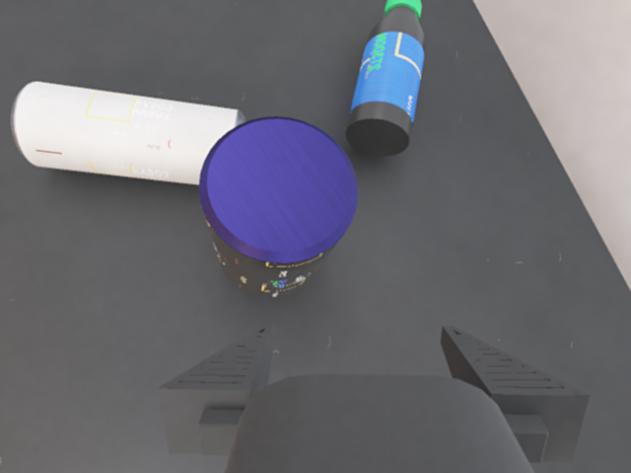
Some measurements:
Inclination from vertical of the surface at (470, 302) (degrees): 90
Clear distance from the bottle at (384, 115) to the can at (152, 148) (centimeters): 7.4
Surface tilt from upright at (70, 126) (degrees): 64
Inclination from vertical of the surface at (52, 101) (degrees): 84
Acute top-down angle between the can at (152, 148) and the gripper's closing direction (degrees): 3
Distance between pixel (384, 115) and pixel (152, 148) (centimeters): 15.4
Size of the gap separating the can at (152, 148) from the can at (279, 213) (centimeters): 0.7
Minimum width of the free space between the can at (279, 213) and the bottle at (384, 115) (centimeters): 6.4
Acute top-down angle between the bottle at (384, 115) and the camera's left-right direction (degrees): 77
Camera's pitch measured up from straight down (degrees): 19
